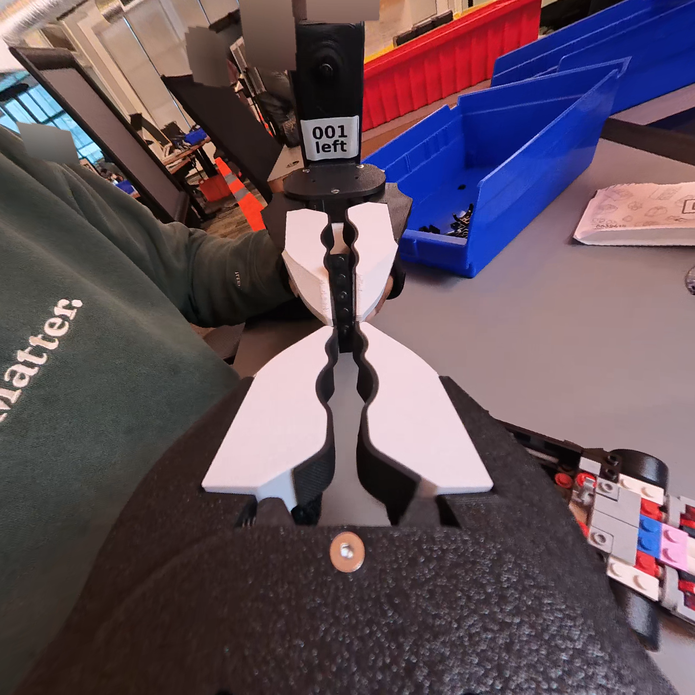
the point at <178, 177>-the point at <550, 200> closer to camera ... the point at <550, 200>
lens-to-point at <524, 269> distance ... 30.1 cm
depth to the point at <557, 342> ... 23.4 cm
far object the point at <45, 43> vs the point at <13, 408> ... the point at <45, 43>
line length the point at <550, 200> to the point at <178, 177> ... 440.1 cm
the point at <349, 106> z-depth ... 18.5 cm
